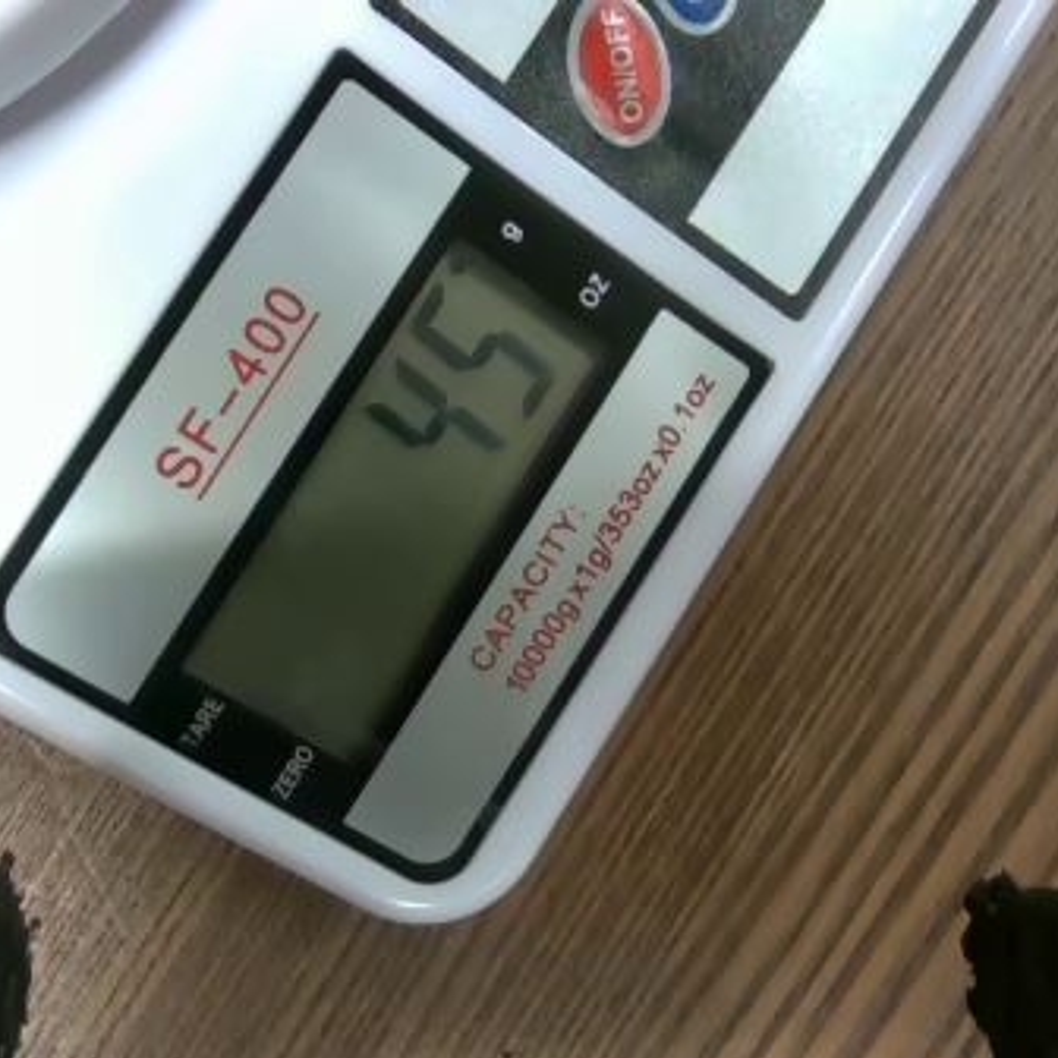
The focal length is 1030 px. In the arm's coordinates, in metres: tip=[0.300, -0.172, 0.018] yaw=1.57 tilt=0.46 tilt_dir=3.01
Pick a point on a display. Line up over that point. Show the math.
Display: at (310, 650)
Where the gripper would land: (508, 881)
Error right in the image ~ -0.021 m
Error up in the image ~ 0.025 m
Image right, in the arm's axes = (cos(yaw), sin(yaw)) = (cos(1.57), sin(1.57)) = (0.001, 1.000)
Image up, in the arm's axes = (-sin(yaw), cos(yaw)) = (-1.000, 0.001)
Move = error right * image right + error up * image up = -0.021 * (0.001, 1.000) + 0.025 * (-1.000, 0.001) = (-0.025, -0.021) m
Target = tip + move = (0.300, -0.172) + (-0.025, -0.021) = (0.275, -0.193) m
Distance to move = sqrt((-0.025)**2 + (-0.021)**2) = 0.033 m
Lined up before moving (within 0.02 m)? 0.033 >= 0.02, so no
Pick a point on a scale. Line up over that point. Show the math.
Scale: at (247, 410)
Where the gripper would land: (508, 881)
Error right in the image ~ -0.027 m
Error up in the image ~ 0.049 m
Image right, in the arm's axes = (cos(yaw), sin(yaw)) = (cos(1.57), sin(1.57)) = (0.001, 1.000)
Image up, in the arm's axes = (-sin(yaw), cos(yaw)) = (-1.000, 0.001)
Move = error right * image right + error up * image up = -0.027 * (0.001, 1.000) + 0.049 * (-1.000, 0.001) = (-0.049, -0.027) m
Target = tip + move = (0.300, -0.172) + (-0.049, -0.027) = (0.251, -0.199) m
Distance to move = sqrt((-0.049)**2 + (-0.027)**2) = 0.056 m
Lined up before moving (within 0.02 m)? 0.056 >= 0.02, so no
